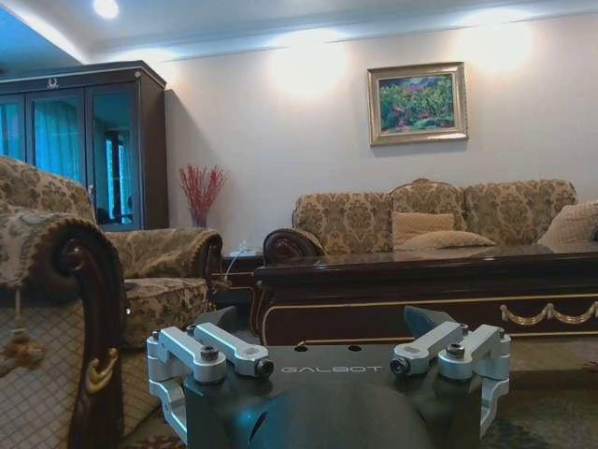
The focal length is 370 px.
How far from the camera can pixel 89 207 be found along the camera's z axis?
1810 mm

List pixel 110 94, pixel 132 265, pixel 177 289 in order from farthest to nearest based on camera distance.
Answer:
pixel 110 94, pixel 132 265, pixel 177 289

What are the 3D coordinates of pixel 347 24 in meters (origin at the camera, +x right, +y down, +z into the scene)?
(0.375, -1.766, 3.141)

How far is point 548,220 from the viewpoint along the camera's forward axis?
2.572 m

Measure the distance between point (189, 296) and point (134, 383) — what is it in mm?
349

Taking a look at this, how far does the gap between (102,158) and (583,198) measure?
150.54 inches

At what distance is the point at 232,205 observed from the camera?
3.163m

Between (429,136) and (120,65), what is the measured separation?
252.3 centimetres

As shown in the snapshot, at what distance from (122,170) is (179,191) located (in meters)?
0.492

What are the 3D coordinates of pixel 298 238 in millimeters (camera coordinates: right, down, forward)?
(-27, 49, 2190)

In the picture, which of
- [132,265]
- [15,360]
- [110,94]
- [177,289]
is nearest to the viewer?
[15,360]

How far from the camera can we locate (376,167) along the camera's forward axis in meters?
3.072

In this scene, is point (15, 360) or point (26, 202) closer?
point (15, 360)

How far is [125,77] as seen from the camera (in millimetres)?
2850

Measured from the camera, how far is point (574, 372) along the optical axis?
57.21 inches

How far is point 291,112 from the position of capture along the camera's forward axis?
10.371ft

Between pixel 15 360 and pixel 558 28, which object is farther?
pixel 558 28

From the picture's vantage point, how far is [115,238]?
1748 mm

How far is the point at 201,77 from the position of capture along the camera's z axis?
10.668 ft

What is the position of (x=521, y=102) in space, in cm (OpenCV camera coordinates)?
(177.4, -104.4, 298.0)

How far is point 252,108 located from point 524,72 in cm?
226.2

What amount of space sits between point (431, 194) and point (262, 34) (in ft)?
6.592

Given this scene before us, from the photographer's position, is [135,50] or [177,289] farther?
[135,50]
